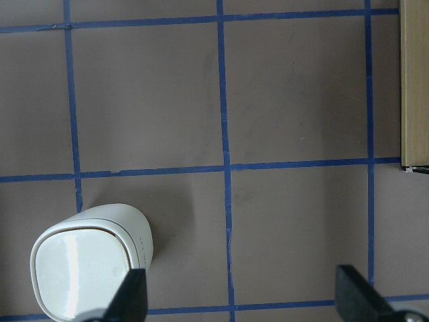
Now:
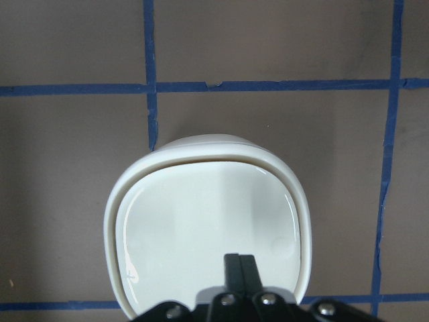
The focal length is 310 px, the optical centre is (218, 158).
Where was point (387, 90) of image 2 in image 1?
[223, 172]
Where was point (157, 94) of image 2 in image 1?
[81, 179]
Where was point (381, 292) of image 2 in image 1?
[235, 304]
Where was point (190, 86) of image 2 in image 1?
[100, 174]
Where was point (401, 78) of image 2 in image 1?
[230, 164]
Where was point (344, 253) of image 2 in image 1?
[207, 277]
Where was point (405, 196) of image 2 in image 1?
[243, 238]
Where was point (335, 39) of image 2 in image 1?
[187, 143]
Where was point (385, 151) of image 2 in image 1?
[226, 209]
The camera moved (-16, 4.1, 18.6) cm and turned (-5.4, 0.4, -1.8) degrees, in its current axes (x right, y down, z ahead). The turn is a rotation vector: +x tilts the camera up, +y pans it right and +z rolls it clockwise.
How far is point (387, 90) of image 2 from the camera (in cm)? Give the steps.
In image 1: (223, 172)
Lens distortion: small
With the camera's turn undone = (223, 172) rotated by (5.4, -0.4, 1.8) degrees = (221, 143)
Shift in x = 221 - 387 = -166 px
Pixels from centre = 221 - 218 = 3 px
Depth = (focal length * move right - pixels from centre * move ahead) / shift = (310 * (-16) - 3 * 18.6) / (-166) = (-4960 - 55.8) / (-166) = -5015.8 / (-166) = 30.2 cm
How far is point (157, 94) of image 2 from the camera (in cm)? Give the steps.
In image 1: (81, 179)
Lens distortion: small
With the camera's turn undone = (81, 179) rotated by (5.4, -0.4, 1.8) degrees = (78, 145)
Shift in x = 78 - 157 = -79 px
Pixels from centre = 78 - 218 = -140 px
Depth = (focal length * move right - pixels from centre * move ahead) / shift = (310 * (-16) - (-140) * 18.6) / (-79) = (-4960 - (-2604)) / (-79) = -2356 / (-79) = 29.8 cm
